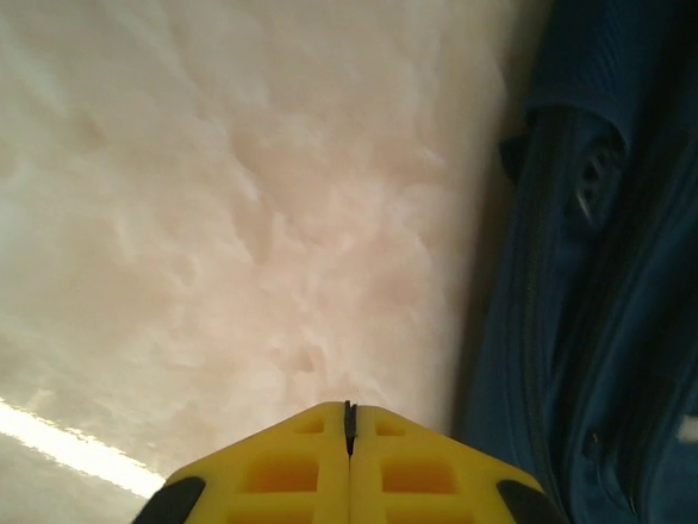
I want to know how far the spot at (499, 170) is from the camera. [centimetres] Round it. Approx. 23 cm.
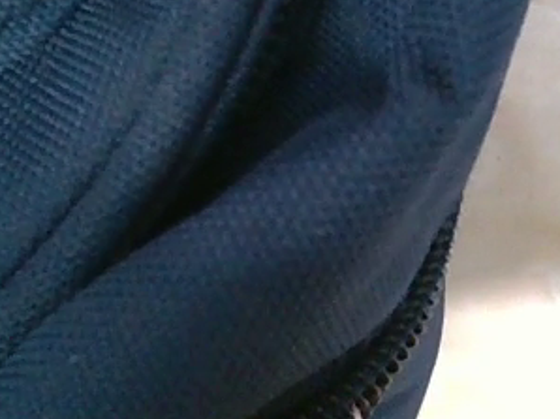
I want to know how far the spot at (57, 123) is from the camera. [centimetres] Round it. Approx. 10 cm.
